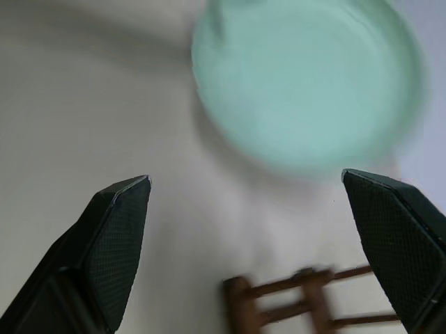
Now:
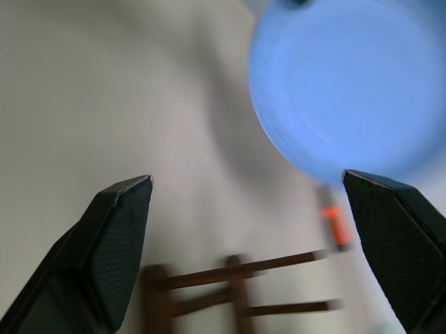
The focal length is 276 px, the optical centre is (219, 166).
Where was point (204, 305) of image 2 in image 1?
[286, 315]
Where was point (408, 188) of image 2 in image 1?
on the gripper
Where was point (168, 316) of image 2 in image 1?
[254, 323]
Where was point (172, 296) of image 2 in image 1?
[257, 306]
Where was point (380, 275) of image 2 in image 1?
on the gripper
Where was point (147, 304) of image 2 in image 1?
[234, 312]
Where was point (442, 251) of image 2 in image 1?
on the gripper
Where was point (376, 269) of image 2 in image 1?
on the gripper
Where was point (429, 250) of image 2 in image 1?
on the gripper
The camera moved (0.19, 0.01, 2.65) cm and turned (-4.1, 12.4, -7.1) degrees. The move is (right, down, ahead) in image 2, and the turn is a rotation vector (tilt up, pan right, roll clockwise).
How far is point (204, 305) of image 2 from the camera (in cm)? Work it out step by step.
Same point in image 1: (286, 315)
Lens distortion: small
Corrected for the turn = (286, 315) rotated by (4.1, -12.4, 7.1) degrees = (207, 291)
Disparity in y = 291 - 305 = -14 px
Pixels from centre = 291 - 166 = 125 px
Depth = (focal length * move down - pixels from centre * move ahead) / disparity = (276 * 0.01 - 125 * 2.65) / (-14) = (2.76 - 331.25) / (-14) = -328.49 / (-14) = 23.5 cm
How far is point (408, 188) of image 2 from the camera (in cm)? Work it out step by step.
Same point in image 1: it moves with the camera, so can't triangulate
Depth by eye ≈ 7.4 cm
